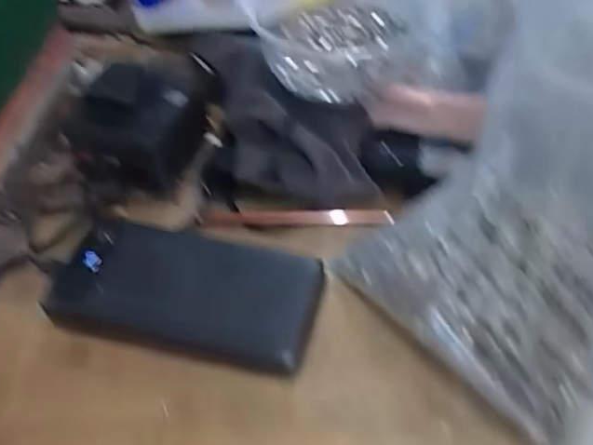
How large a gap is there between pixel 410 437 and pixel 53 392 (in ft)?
0.650

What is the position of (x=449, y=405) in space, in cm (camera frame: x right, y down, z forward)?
(8.2, 9.9, 30.1)

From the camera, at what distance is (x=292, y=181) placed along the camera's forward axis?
0.376 metres

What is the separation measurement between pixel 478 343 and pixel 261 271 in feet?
0.412

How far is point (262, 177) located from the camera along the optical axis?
0.380 m

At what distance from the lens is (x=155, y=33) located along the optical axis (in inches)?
20.14

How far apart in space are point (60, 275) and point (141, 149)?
94 mm

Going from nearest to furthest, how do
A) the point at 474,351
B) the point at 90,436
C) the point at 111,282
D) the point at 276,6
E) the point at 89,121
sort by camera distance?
the point at 474,351
the point at 90,436
the point at 111,282
the point at 89,121
the point at 276,6

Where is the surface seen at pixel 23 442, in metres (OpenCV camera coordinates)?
(-0.145, 0.117, 0.309)

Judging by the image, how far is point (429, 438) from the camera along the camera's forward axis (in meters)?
0.289

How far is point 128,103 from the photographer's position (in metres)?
0.368

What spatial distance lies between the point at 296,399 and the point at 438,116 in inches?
8.59

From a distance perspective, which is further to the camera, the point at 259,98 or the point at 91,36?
the point at 91,36

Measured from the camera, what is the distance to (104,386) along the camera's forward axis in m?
0.323

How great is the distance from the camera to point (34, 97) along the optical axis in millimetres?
606

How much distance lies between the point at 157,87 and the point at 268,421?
0.236m

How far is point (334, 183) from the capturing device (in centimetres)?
37.6

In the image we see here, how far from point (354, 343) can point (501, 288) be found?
0.101m

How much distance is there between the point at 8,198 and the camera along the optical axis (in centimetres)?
53.3

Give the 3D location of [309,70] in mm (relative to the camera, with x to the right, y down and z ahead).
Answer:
(9, -107, 399)

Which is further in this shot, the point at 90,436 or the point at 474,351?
the point at 90,436

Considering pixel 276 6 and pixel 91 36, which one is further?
pixel 91 36

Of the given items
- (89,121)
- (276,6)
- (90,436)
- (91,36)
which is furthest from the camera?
(91,36)
